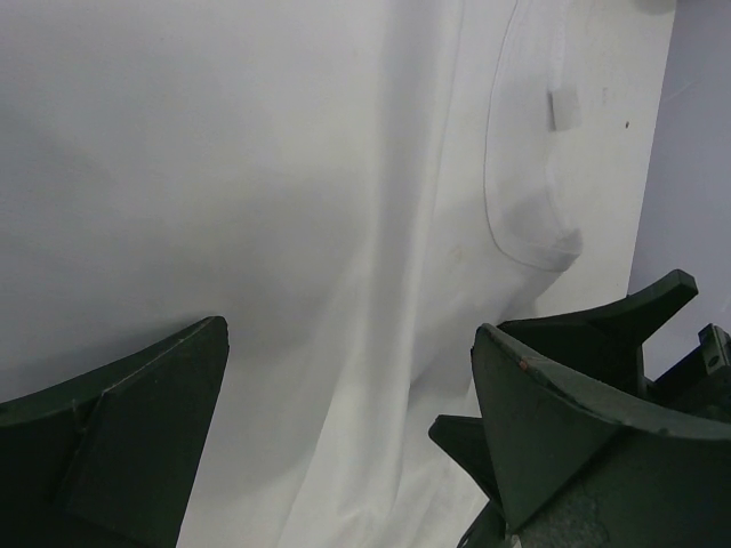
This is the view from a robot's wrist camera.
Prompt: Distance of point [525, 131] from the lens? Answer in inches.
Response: 11.1 in.

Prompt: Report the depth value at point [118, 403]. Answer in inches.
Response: 3.3 in.

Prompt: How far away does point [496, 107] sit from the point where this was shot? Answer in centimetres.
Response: 24.9 cm.

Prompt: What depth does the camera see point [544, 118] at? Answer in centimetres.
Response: 29.5 cm.

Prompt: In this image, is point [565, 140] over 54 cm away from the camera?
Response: Nope.

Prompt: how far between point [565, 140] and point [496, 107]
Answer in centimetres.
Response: 11.0 cm.

